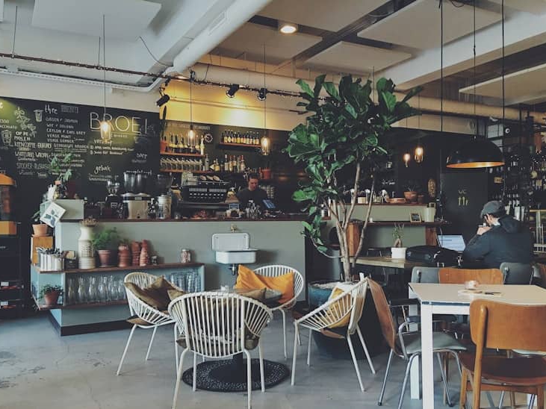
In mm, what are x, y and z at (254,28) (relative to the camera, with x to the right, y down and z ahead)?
(-254, -2402, 6960)

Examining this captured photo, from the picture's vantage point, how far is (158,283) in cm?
447

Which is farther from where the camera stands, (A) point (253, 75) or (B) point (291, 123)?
(B) point (291, 123)

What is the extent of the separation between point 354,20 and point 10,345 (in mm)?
5545

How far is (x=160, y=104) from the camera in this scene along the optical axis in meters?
8.16

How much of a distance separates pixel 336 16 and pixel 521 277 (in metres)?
3.84

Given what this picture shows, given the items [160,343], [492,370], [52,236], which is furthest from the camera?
[52,236]

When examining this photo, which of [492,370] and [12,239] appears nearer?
[492,370]

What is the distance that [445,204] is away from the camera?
1097 centimetres

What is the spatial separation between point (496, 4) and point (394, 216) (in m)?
3.34

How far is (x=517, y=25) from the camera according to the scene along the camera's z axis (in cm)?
672

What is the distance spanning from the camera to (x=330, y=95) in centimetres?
457

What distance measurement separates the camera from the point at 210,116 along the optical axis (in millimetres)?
9208

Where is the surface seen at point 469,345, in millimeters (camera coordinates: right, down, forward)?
(1479, 1060, 3820)

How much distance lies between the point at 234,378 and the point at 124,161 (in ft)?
16.6

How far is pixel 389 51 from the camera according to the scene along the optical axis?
7.70 metres

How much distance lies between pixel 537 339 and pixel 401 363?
2122mm

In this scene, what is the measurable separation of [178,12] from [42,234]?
336 cm

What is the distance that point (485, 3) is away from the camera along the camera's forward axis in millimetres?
6544

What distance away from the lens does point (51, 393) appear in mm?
3884

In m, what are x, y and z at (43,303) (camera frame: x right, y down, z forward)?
(-2.48, 1.07, 5.53)

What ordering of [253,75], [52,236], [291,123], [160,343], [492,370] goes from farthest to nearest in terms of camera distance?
[291,123], [253,75], [52,236], [160,343], [492,370]

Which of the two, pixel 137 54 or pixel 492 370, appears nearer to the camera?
pixel 492 370
